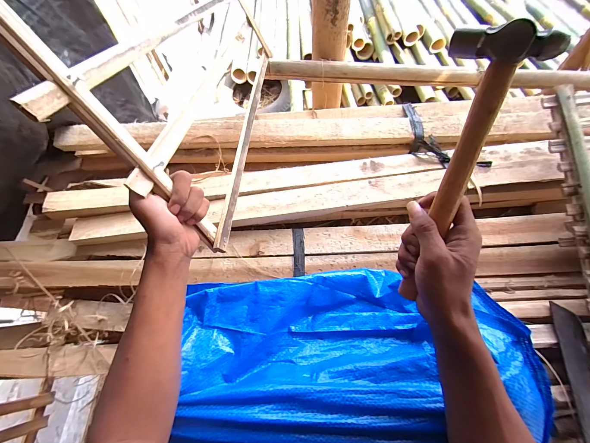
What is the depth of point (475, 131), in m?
0.239
